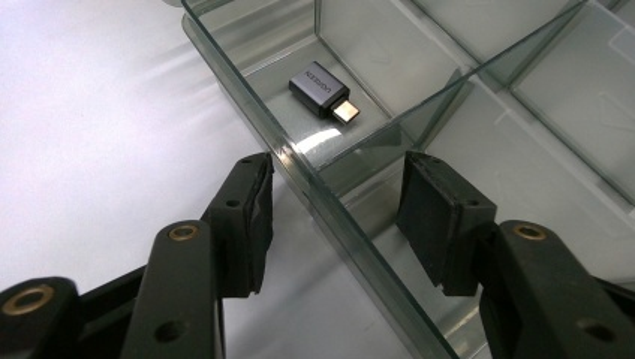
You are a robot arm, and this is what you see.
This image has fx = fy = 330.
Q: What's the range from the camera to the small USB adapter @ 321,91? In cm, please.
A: 11.8
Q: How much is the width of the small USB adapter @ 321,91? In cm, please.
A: 1.5
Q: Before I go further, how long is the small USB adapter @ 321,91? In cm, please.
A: 2.6
